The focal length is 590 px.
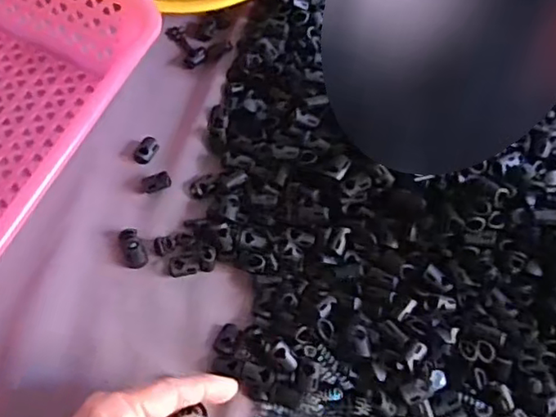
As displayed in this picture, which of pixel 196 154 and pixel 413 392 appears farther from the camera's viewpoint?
pixel 196 154

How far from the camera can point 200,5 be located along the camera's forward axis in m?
0.49

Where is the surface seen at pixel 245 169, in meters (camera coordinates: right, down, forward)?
(-0.025, -0.028, 0.430)

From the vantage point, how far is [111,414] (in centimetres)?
28.7

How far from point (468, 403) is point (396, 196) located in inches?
5.29

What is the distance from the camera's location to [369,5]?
525mm

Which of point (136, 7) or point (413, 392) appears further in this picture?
point (136, 7)

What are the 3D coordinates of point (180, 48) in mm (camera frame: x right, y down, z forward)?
(-83, -134, 488)

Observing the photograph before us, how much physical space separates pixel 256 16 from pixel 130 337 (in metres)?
0.29

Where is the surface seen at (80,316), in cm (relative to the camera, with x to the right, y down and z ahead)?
(-13.0, 7.1, 37.2)

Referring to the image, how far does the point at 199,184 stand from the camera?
42.9 centimetres

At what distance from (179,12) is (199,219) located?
187 mm

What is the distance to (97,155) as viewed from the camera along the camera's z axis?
421mm

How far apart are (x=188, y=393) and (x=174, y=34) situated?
306 millimetres

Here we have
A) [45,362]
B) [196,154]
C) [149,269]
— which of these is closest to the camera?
[45,362]

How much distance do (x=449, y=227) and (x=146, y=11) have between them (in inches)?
9.74

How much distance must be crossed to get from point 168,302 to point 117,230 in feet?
0.20

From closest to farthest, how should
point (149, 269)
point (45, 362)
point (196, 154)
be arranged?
point (45, 362), point (149, 269), point (196, 154)

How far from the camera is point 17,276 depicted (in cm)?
36.9

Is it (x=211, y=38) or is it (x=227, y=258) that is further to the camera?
(x=211, y=38)

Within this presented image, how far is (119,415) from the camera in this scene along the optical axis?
0.947 ft

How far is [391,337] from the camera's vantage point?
0.39 meters

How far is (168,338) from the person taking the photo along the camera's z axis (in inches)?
14.99
